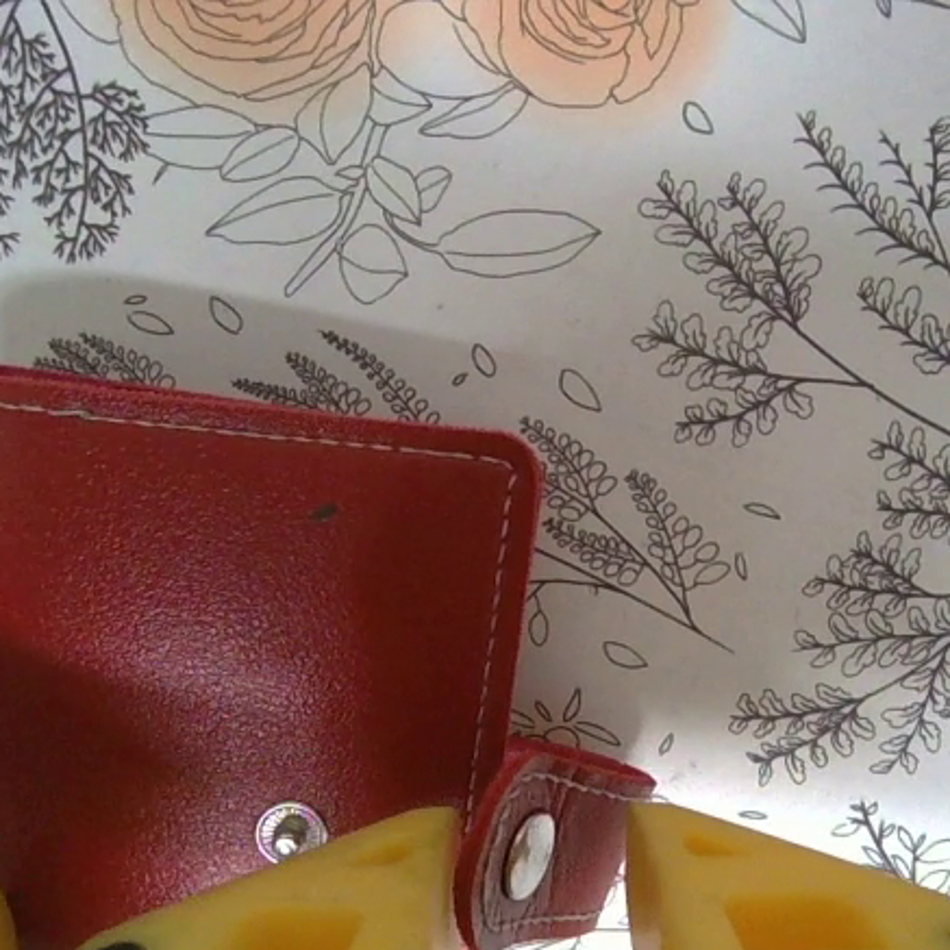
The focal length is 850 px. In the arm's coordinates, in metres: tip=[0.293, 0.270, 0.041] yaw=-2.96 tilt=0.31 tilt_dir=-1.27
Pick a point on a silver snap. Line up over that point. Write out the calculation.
Silver snap: pixel (531, 848)
Where the gripper would land: (545, 837)
Gap right in the picture ≈ -0.001 m
Gap up in the picture ≈ -0.001 m
Picture right, in the arm's axes = (cos(yaw), sin(yaw)) = (cos(-2.96), sin(-2.96)) = (-0.984, -0.181)
Picture up, in the arm's axes = (-sin(yaw), cos(yaw)) = (0.181, -0.984)
Move = gap right * picture right + gap up * picture up = -0.001 * (-0.984, -0.181) + (-0.001) * (0.181, -0.984) = (0.001, 0.001) m
Goal = tip + move = (0.293, 0.270) + (0.001, 0.001) = (0.294, 0.271) m
Distance to move = sqrt(0.001^2 + 0.001^2) = 0.001 m
Lined up already (within 0.02 m)? 0.001 < 0.02, so yes
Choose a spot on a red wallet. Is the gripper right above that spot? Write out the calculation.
Red wallet: pixel (220, 609)
Where the gripper would land: (545, 837)
Gap right in the picture ≈ -0.037 m
Gap up in the picture ≈ 0.025 m
Picture right, in the arm's axes = (cos(yaw), sin(yaw)) = (cos(-2.96), sin(-2.96)) = (-0.984, -0.181)
Picture up, in the arm's axes = (-sin(yaw), cos(yaw)) = (0.181, -0.984)
Move = gap right * picture right + gap up * picture up = -0.037 * (-0.984, -0.181) + 0.025 * (0.181, -0.984) = (0.041, -0.018) m
Goal = tip + move = (0.293, 0.270) + (0.041, -0.018) = (0.334, 0.252) m
Distance to move = sqrt(0.041^2 + (-0.018)^2) = 0.045 m
Lined up (within 0.02 m)? 0.045 >= 0.02, so no
